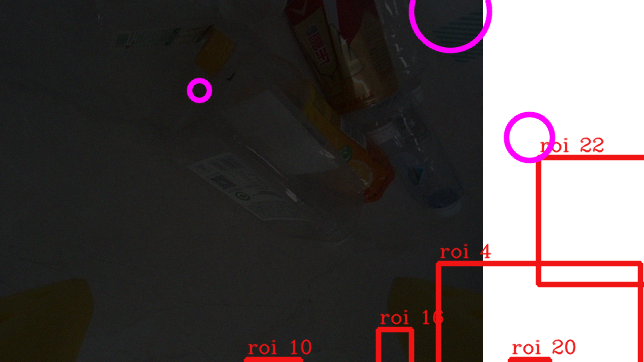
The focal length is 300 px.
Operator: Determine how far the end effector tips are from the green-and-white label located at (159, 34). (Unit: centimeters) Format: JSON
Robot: {"result_cm": 17.5}
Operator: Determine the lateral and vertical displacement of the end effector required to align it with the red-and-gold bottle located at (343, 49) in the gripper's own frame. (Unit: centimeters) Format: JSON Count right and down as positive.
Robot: {"right_cm": 9.5, "down_cm": -6.4}
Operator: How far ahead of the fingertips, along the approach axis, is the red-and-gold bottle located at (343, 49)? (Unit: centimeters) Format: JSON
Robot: {"result_cm": 22.1}
